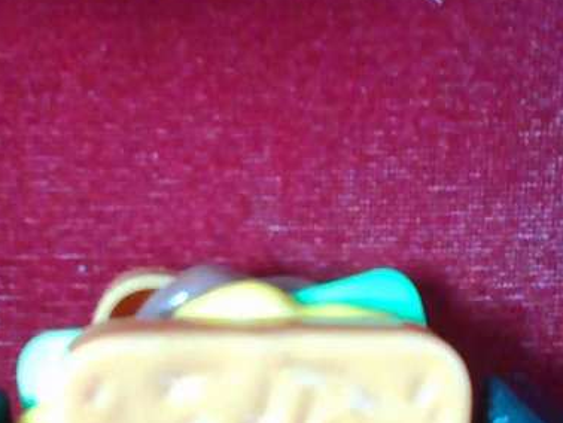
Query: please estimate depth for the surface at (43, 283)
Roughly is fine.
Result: Around 13 cm.
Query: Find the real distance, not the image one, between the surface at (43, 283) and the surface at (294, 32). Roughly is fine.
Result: Around 5 cm.
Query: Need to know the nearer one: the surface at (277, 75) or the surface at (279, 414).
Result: The surface at (279, 414).
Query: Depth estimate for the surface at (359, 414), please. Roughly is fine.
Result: Around 10 cm.
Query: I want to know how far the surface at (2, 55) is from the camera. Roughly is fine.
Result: Around 13 cm.
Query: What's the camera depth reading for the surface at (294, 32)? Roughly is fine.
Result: Around 13 cm.
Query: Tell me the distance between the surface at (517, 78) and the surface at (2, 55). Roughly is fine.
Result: Around 7 cm.
